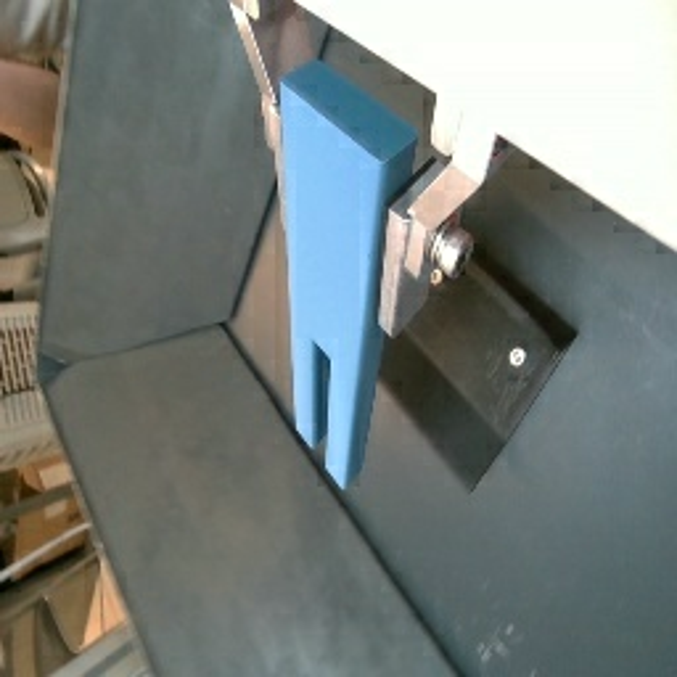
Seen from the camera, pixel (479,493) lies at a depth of 0.329m.
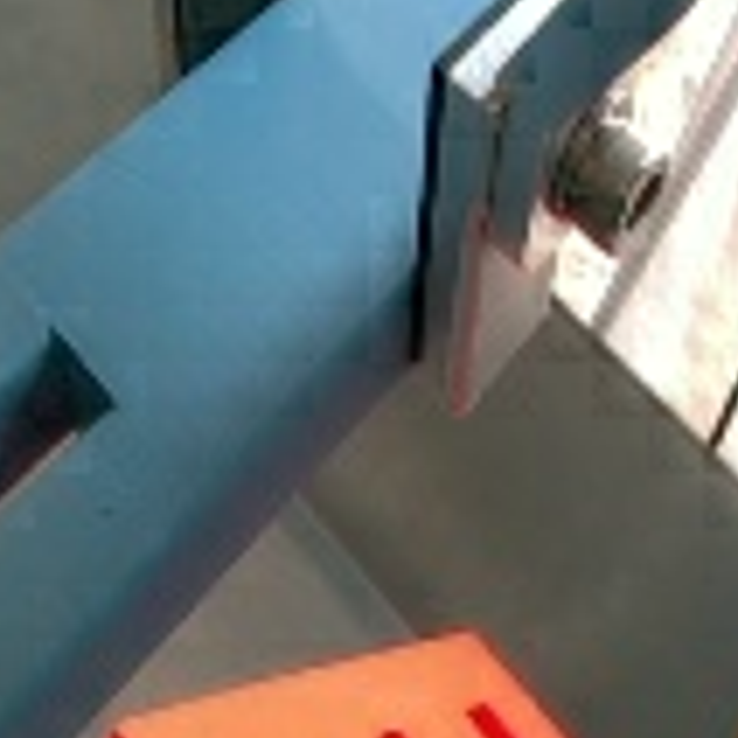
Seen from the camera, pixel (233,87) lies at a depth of 0.204m.
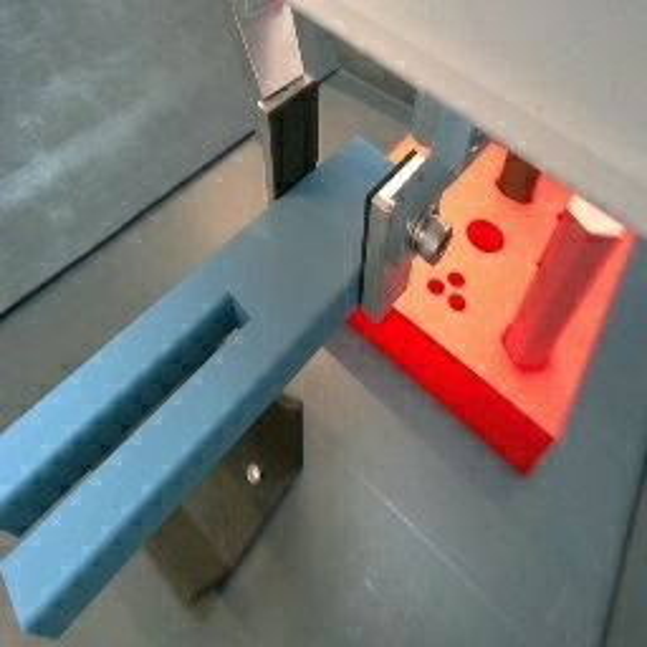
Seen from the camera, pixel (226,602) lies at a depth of 0.263m.
